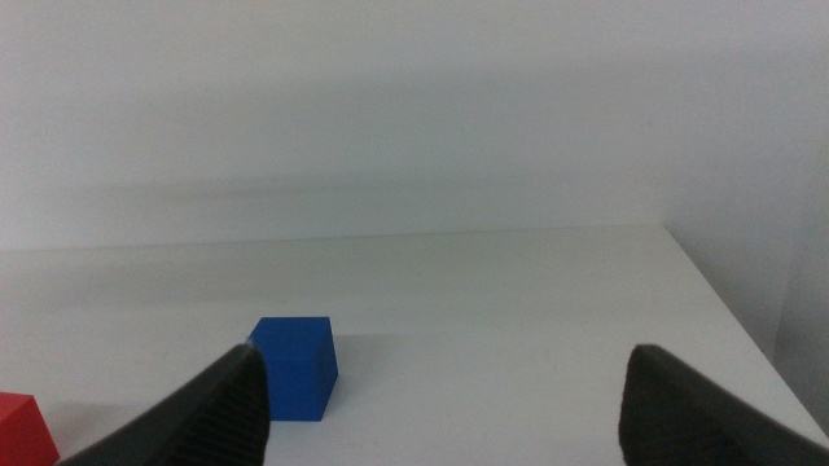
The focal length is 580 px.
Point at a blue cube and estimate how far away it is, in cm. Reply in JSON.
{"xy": [294, 366], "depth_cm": 37.3}
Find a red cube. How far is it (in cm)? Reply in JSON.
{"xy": [23, 427], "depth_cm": 34.4}
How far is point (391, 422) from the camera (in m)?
0.38
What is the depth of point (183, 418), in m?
0.09
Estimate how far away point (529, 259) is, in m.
0.59
